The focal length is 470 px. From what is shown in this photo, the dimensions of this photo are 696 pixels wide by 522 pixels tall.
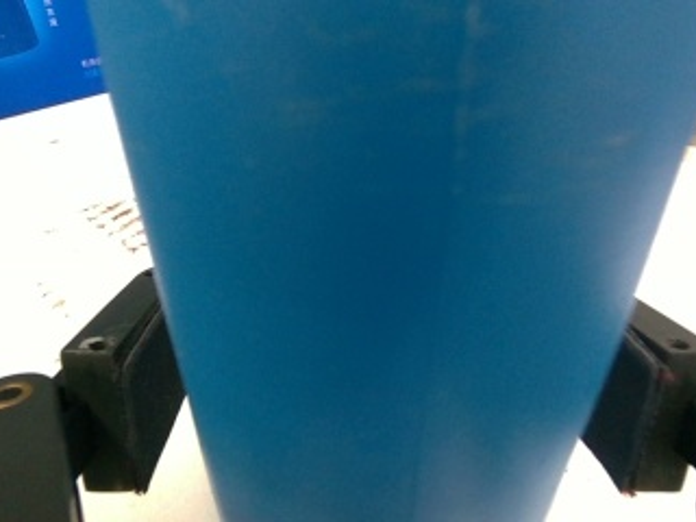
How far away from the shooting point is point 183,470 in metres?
0.133

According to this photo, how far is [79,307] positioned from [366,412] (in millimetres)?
168

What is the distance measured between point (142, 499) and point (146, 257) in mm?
119

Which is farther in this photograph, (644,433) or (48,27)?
(48,27)

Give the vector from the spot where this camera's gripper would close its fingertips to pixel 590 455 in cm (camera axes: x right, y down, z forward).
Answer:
(6.5, 4.7, 2.0)

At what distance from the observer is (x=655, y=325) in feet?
0.252

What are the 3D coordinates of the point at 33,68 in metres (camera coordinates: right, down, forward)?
(-0.256, -0.157, 0.366)

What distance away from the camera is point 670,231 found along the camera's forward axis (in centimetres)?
23.8

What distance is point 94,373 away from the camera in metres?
0.066

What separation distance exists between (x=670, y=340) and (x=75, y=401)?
0.089m

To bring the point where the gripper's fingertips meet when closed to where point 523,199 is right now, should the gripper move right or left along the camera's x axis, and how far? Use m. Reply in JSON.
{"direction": "right", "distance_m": 0.017}

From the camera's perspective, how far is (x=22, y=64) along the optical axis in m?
0.359

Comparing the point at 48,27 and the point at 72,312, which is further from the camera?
the point at 48,27

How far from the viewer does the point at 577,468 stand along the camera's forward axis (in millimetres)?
137

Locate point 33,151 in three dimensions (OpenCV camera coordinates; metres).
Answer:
(-0.219, -0.077, 0.313)

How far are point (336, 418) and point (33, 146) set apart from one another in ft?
1.164

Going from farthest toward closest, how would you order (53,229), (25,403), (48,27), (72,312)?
(48,27)
(53,229)
(72,312)
(25,403)

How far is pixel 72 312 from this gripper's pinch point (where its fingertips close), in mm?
135

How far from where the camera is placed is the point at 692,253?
0.224 meters

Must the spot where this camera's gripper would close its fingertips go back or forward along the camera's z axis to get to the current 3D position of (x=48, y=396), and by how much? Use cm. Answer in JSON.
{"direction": "back", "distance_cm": 5.2}

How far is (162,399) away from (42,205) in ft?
0.753

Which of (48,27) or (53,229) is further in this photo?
(48,27)

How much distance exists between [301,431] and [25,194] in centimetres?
27.5

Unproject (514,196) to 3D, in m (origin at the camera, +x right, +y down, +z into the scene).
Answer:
(0.017, -0.007, 0.049)

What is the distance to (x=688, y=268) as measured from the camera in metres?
0.214

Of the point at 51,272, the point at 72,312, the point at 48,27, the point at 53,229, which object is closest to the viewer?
the point at 72,312

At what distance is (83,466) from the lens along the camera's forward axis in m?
0.068
